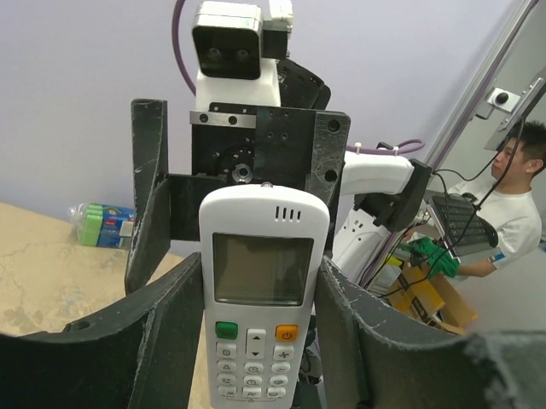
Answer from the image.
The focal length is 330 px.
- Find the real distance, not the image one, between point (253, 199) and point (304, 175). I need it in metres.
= 0.120
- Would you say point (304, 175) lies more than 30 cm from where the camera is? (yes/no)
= no
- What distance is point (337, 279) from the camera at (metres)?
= 0.111
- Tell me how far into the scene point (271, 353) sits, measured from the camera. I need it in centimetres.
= 14.9
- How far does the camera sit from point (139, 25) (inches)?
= 25.7
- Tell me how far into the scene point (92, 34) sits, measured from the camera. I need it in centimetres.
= 65.4
